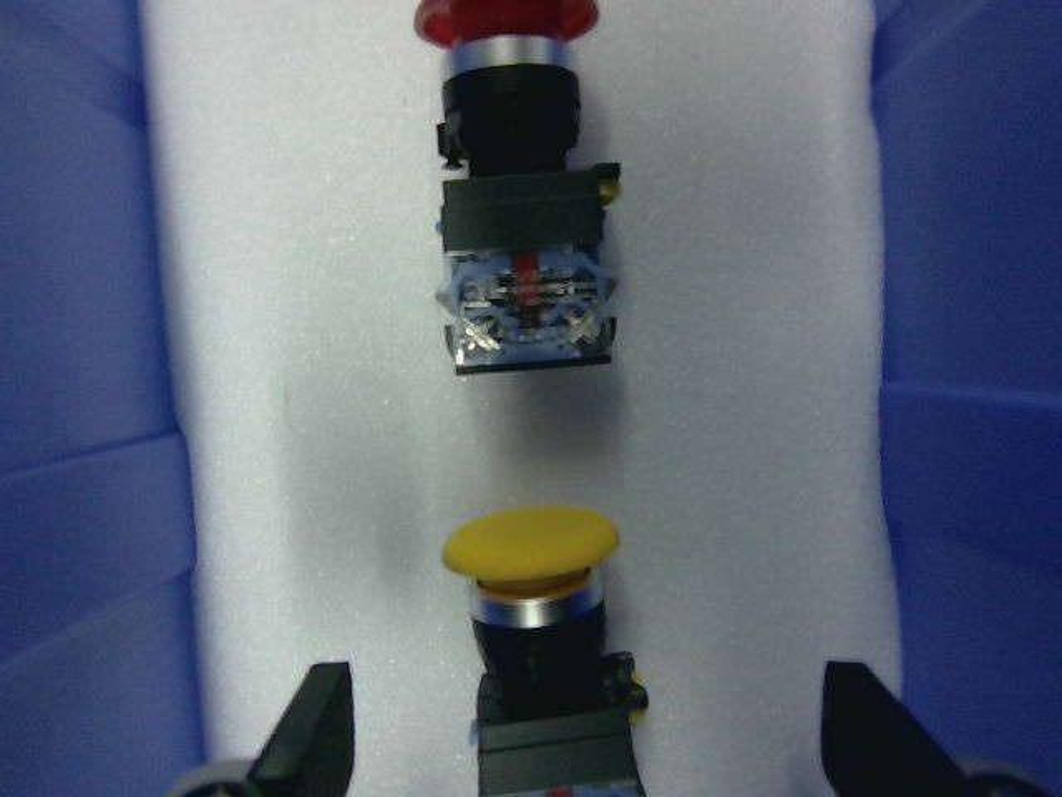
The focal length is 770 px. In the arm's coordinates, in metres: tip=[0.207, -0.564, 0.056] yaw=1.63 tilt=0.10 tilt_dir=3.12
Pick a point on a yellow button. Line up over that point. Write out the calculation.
Yellow button: pixel (528, 543)
Where the gripper would land: (594, 672)
Offset right in the image ≈ -0.013 m
Offset up in the image ≈ 0.028 m
Image right, in the arm's axes = (cos(yaw), sin(yaw)) = (cos(1.63), sin(1.63)) = (-0.059, 0.998)
Image up, in the arm's axes = (-sin(yaw), cos(yaw)) = (-0.998, -0.059)
Move = offset right × image right + offset up × image up = -0.013 × (-0.059, 0.998) + 0.028 × (-0.998, -0.059) = (-0.027, -0.015) m
Goal = tip + move = (0.207, -0.564) + (-0.027, -0.015) = (0.180, -0.579) m
Length of the move = √((-0.027)² + (-0.015)²) = 0.031 m
Lined up before the move (within 0.02 m)? 0.031 ≥ 0.02, so no
